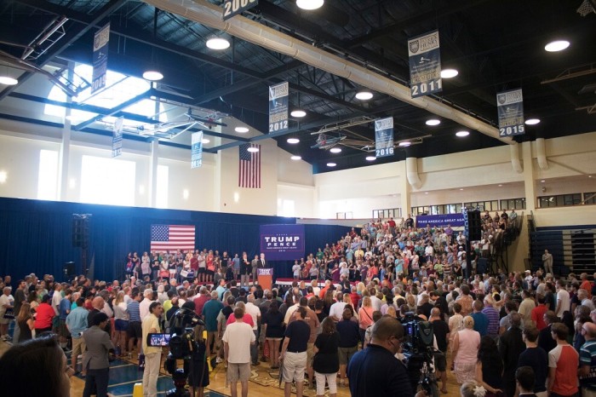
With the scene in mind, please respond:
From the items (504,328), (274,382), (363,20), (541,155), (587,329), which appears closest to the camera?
(587,329)

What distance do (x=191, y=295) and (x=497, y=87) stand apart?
1520 centimetres

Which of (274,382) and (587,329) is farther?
(274,382)

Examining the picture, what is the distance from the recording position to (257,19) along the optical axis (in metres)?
11.2

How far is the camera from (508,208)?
26.0 m

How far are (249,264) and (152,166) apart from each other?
25.1ft

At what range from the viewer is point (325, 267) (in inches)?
908

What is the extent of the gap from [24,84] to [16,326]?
556 inches

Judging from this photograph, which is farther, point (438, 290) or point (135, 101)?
point (135, 101)

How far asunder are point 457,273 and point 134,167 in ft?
55.0

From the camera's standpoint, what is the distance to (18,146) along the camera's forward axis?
19250 millimetres

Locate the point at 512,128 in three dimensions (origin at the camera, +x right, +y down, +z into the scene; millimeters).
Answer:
(6860, -2250, 14016)

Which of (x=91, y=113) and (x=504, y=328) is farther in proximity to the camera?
(x=91, y=113)

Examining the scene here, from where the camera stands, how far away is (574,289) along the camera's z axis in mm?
10578

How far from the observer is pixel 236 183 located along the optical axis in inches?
1061

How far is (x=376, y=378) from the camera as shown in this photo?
273 cm

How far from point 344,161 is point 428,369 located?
1091 inches

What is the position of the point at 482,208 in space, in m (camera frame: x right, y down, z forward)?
(11.32, 0.60, 26.88)

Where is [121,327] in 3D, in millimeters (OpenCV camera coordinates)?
(-3985, 2909, 9867)

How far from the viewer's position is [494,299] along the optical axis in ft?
29.6

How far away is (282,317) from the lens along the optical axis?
8734 mm

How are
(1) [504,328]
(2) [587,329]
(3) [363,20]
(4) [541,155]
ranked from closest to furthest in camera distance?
1. (2) [587,329]
2. (1) [504,328]
3. (3) [363,20]
4. (4) [541,155]

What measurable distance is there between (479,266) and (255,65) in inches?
497
